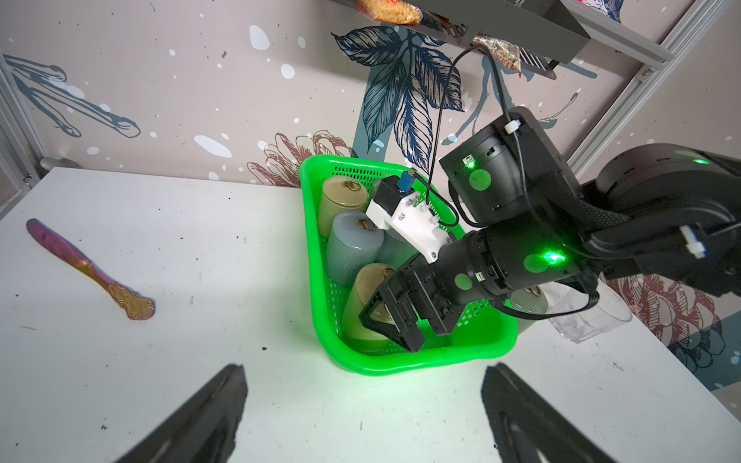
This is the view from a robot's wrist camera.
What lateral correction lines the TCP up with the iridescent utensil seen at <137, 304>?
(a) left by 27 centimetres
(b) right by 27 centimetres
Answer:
a
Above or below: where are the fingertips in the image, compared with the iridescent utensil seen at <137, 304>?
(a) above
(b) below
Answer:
b
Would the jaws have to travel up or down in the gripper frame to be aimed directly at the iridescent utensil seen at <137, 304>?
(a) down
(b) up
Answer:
a
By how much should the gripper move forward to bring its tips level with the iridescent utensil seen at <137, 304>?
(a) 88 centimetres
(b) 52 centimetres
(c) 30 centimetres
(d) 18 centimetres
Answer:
d
